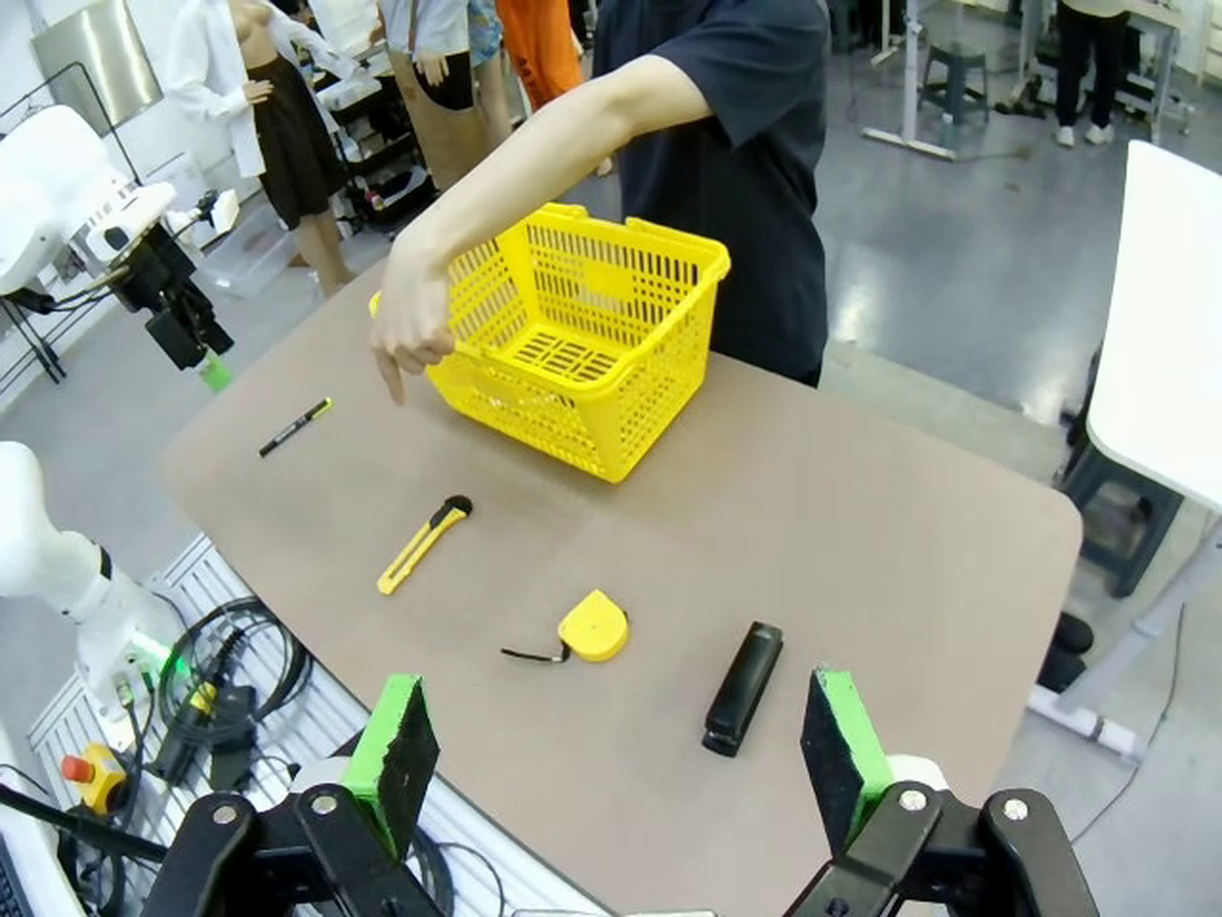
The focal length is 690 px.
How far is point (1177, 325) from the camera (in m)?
0.808
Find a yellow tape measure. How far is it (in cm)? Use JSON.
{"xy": [592, 625], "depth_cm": 63.9}
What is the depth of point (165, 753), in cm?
74.3
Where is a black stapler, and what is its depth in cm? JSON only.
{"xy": [741, 688], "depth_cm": 55.9}
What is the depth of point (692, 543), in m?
0.708
